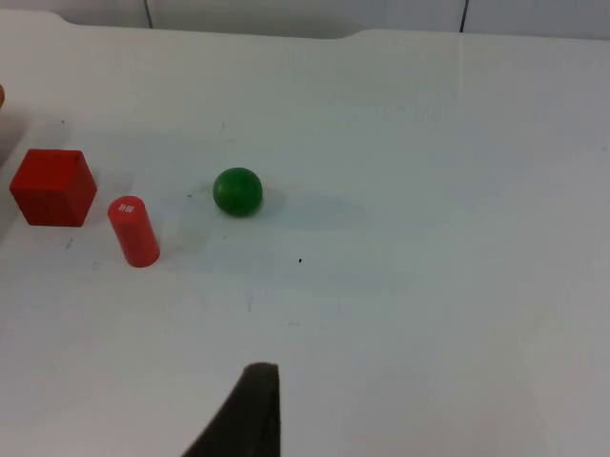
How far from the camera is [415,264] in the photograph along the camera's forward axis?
0.496 m

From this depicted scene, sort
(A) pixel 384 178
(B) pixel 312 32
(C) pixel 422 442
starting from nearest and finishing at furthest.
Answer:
(C) pixel 422 442 → (A) pixel 384 178 → (B) pixel 312 32

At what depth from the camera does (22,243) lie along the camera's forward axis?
0.520 metres

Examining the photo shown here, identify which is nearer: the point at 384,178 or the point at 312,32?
the point at 384,178

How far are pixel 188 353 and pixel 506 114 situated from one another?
1.376ft

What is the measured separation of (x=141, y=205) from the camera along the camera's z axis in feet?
1.517

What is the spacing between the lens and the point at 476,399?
415mm

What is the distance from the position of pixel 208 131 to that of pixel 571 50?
44.5 centimetres

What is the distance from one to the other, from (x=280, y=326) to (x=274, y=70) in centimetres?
35.5

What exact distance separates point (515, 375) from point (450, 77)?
0.379 meters

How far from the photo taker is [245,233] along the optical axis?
522mm

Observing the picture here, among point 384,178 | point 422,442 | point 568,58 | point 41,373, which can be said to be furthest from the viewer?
point 568,58

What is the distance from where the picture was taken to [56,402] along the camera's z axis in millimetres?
421

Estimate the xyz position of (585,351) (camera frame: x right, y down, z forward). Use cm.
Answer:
(21.0, 8.0, 43.8)

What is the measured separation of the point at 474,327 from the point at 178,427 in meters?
0.233

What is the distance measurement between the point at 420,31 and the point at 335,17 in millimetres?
109

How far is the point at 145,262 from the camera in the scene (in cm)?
49.5

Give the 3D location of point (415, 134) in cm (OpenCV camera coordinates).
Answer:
(11.6, -11.6, 60.8)

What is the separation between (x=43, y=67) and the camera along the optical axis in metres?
0.700

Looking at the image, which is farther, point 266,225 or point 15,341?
point 266,225

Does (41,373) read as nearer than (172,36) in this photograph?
Yes

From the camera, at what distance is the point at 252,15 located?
0.751 metres

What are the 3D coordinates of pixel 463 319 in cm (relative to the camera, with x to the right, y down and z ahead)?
(12.6, 5.9, 45.9)
